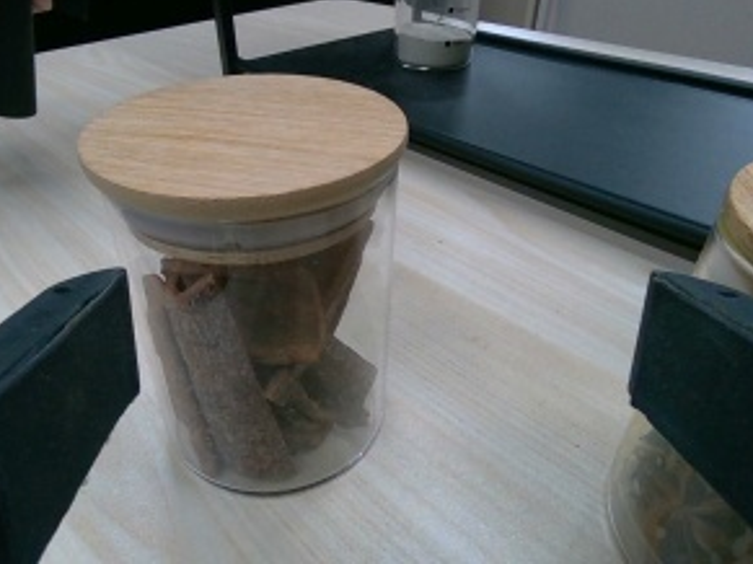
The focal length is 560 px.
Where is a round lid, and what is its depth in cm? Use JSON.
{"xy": [249, 146], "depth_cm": 11.0}
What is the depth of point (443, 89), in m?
0.37
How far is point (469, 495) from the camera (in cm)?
14.2
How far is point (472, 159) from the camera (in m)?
0.28
